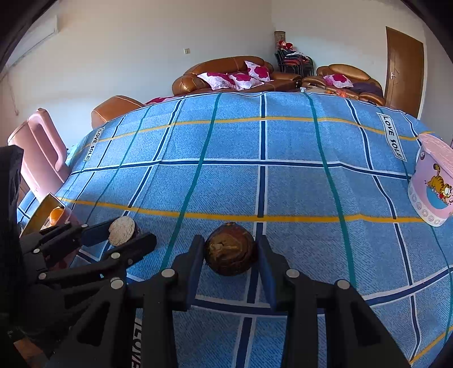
<question>With the gripper opened to 3 inches, will the dark brown round fruit located at (x=230, y=248) fit between the fingers? Yes or no?</question>
<answer>yes</answer>
<question>Could you estimate how far the dark brown round fruit located at (x=230, y=248) is from the camera? Round it.</question>
<answer>4 inches</answer>
